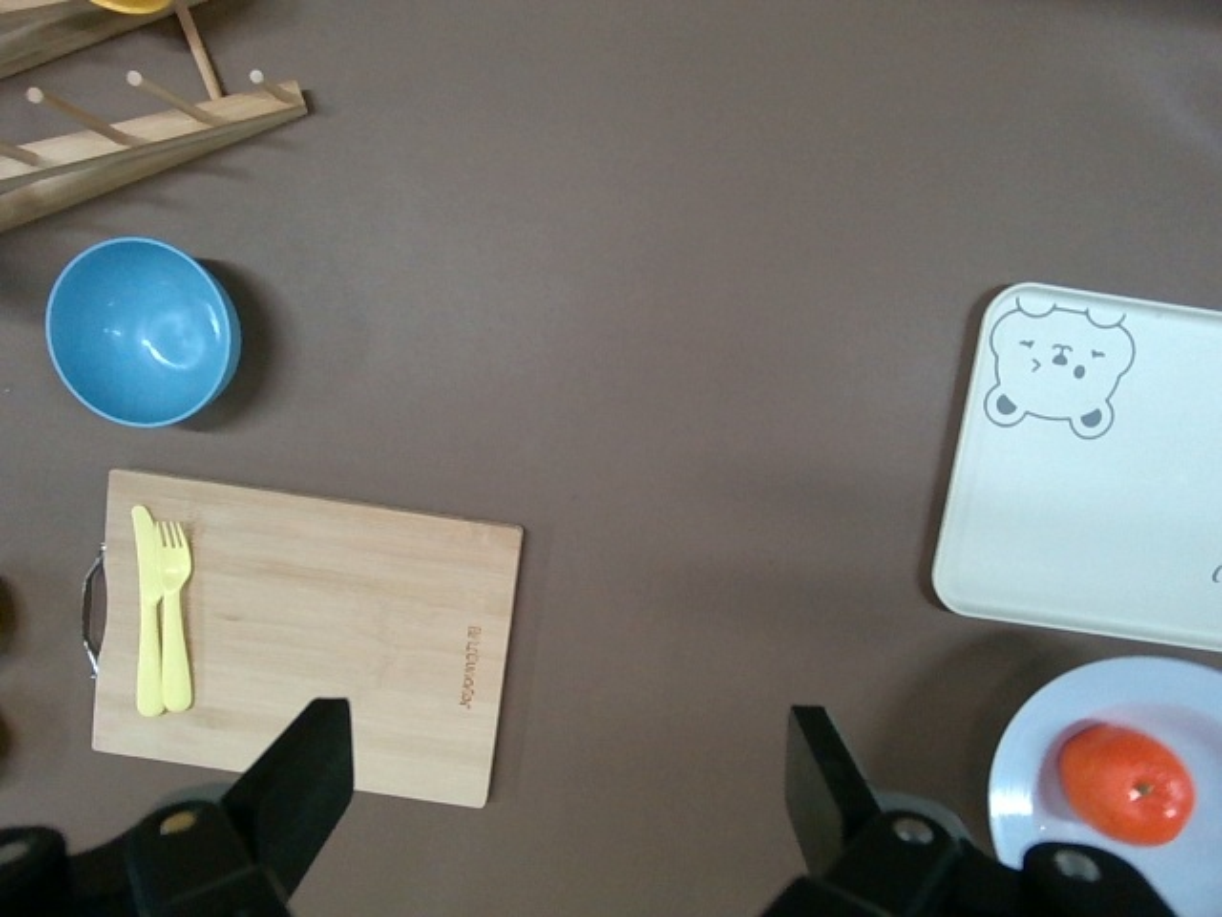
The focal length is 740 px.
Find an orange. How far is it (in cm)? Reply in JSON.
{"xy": [1127, 782], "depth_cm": 56.7}
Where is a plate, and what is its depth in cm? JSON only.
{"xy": [1072, 726], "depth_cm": 60.2}
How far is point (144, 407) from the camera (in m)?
0.55
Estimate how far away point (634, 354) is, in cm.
58.1
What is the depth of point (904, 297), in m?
0.58
